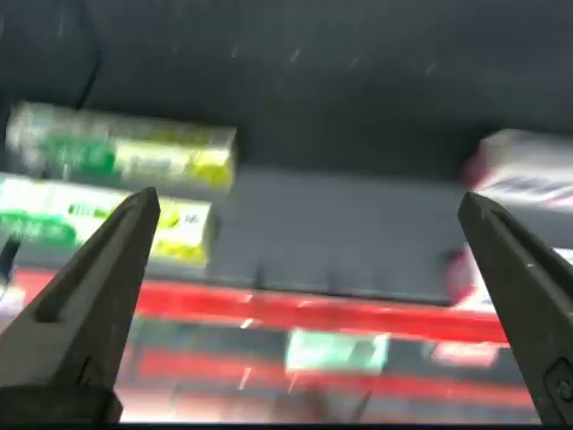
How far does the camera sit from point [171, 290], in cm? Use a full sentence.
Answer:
Point [171, 290] is at a depth of 35.2 cm.
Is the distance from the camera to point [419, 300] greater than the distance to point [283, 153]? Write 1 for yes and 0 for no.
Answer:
0
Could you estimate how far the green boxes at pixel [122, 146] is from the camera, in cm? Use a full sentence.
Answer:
The camera's distance to the green boxes at pixel [122, 146] comes out to 36.4 cm.
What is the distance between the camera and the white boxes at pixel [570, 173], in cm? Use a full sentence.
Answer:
Measured from the camera, the white boxes at pixel [570, 173] are 36.9 cm away.
